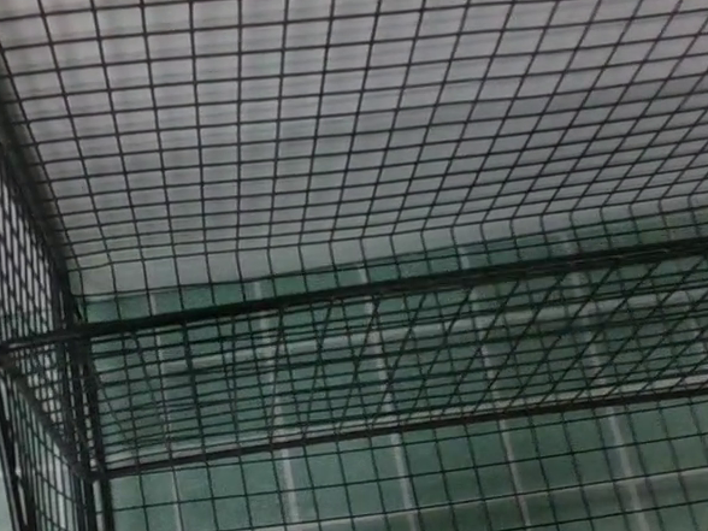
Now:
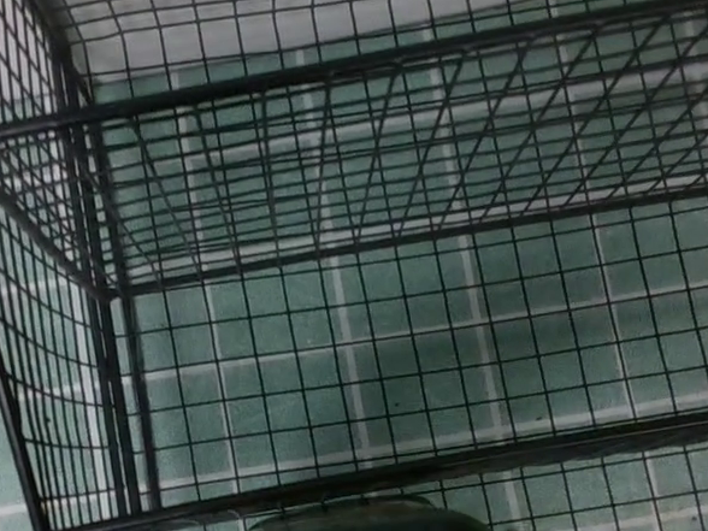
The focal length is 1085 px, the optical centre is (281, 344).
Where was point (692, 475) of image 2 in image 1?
out of view
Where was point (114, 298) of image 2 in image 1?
[95, 479]
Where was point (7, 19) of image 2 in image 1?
[27, 253]
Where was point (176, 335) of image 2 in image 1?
[148, 512]
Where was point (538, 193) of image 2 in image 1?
[451, 401]
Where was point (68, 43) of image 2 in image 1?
[67, 271]
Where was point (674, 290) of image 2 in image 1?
[570, 486]
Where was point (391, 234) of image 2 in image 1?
[333, 431]
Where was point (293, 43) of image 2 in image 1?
[251, 276]
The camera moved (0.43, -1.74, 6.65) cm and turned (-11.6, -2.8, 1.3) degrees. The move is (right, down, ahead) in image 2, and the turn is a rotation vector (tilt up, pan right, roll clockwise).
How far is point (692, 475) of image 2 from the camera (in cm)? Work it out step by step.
Same point in image 1: out of view, so can't triangulate
Estimated depth ≈ 37.7 cm
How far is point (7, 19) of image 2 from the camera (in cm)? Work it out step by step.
Same point in image 1: (27, 253)
Lens distortion: small
With the camera's turn undone = (27, 253) rotated by (11.6, 2.8, -1.3) degrees = (69, 32)
Disparity in x = 69 - 7 = 62 px
Pixels from centre = 69 - 281 = -212 px
Depth = (focal length · move right - pixels from centre · move ahead) / disparity = (1085 · 0.43 - (-212) · 6.65) / 62 = (466.55 - (-1409.8)) / 62 = 1876.35 / 62 = 30.3 cm
